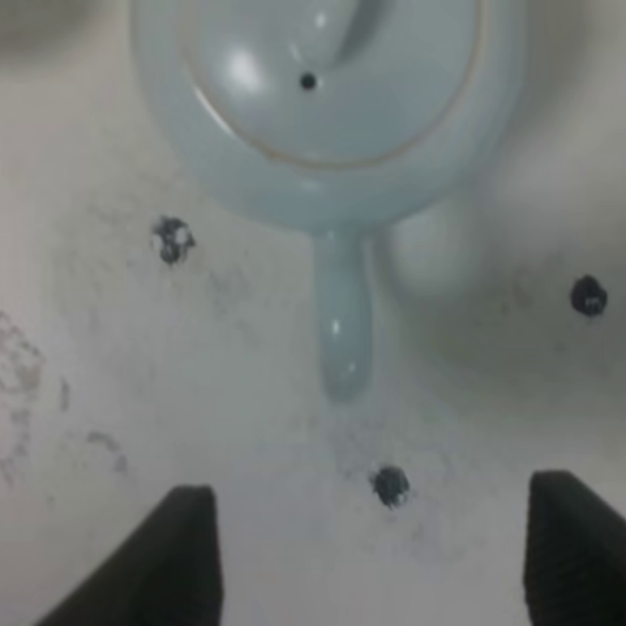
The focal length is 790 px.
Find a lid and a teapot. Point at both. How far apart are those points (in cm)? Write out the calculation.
Lid: pixel (325, 84), depth ≈ 12.3 cm
Teapot: pixel (327, 118), depth ≈ 12.5 cm
Offset across the image ≈ 0.5 cm
Depth offset = 12.5 - 12.3 = 0.2 cm
Straight-line distance = √(offset across the image² + depth offset²) = √(0.5² + 0.2²) = 0.5 cm
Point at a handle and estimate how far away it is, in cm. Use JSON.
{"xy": [325, 35], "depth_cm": 12.0}
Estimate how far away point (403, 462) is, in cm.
21.3
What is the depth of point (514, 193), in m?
0.203
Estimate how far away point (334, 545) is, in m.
0.216
